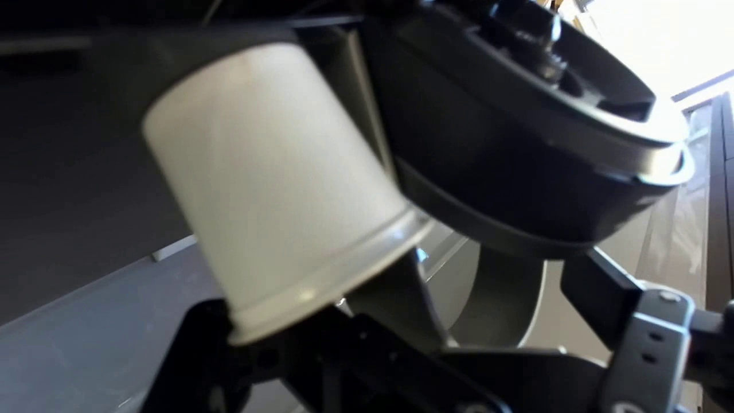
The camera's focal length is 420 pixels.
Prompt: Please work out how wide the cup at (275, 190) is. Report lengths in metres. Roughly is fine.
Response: 0.04 metres

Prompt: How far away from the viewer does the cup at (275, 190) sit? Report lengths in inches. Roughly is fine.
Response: 3 inches

